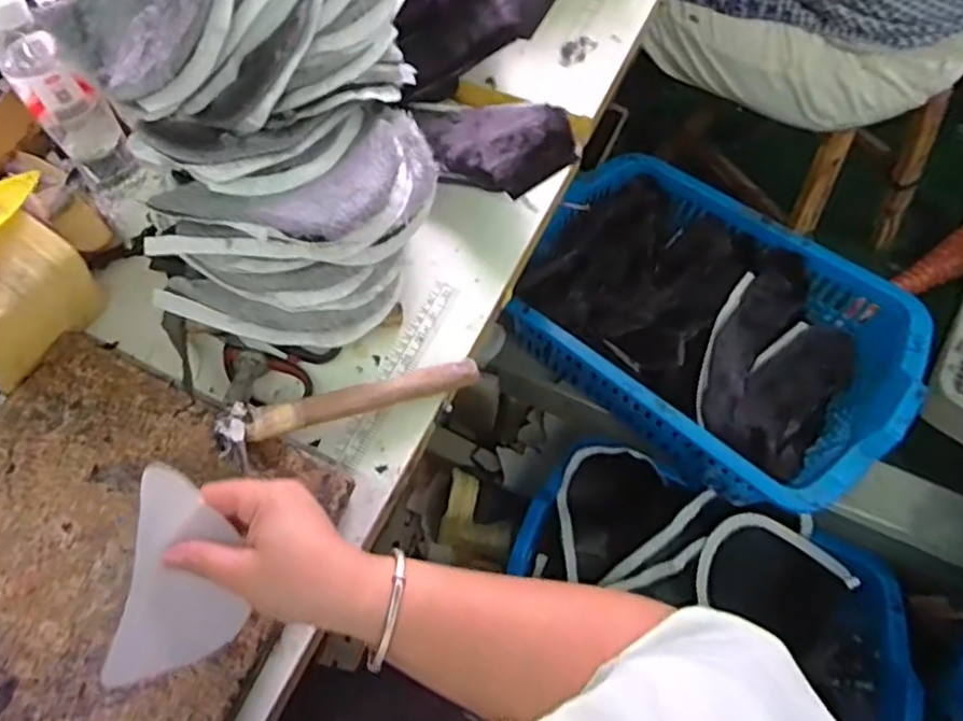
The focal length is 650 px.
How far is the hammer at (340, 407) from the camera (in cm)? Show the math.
Opposite edges: (222, 454), (472, 359)
Real size parallel to the image plane: about 21.4 cm
Apparent size = sqrt((472 - 222)^2 + (454 - 359)^2) = 267 px
Depth = focal length * real size / apparent size = 650 * 21.4 / 267 = 52.1 cm
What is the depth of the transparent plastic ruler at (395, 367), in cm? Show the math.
Opposite edges: (446, 282), (338, 460)
Real size parallel to the image plane: about 18.4 cm
Apparent size = sqrt((446 - 338)^2 + (460 - 282)^2) = 208 px
Depth = focal length * real size / apparent size = 650 * 18.4 / 208 = 57.5 cm
